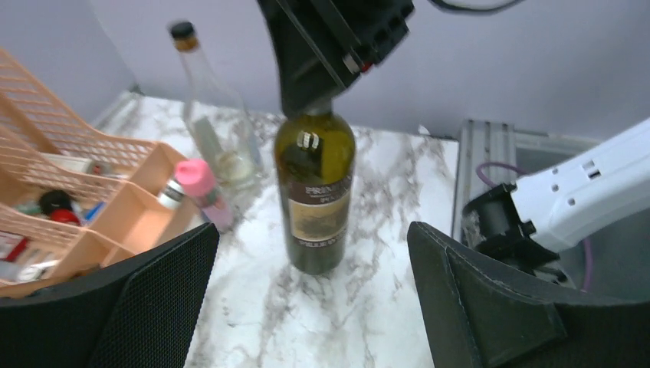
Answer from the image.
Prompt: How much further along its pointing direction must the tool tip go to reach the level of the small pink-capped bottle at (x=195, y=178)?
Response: 18.9 cm

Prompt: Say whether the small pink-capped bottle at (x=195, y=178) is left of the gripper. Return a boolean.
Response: true

